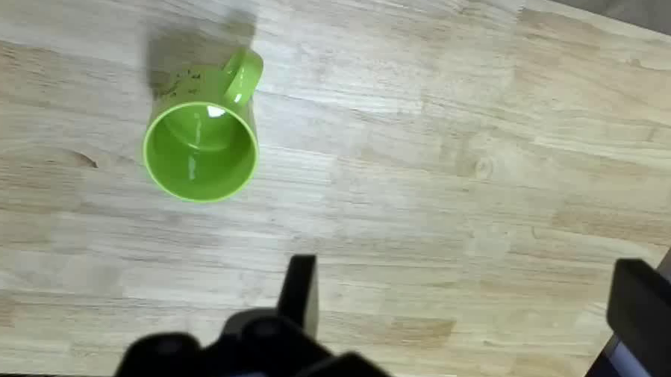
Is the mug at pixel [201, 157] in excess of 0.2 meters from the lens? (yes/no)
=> yes
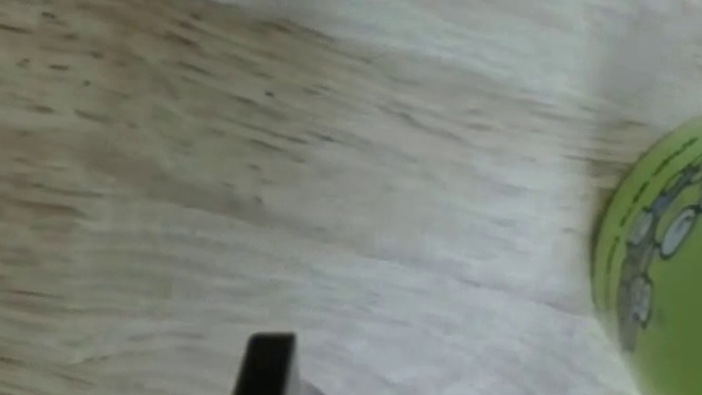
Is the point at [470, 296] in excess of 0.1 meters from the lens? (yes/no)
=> yes
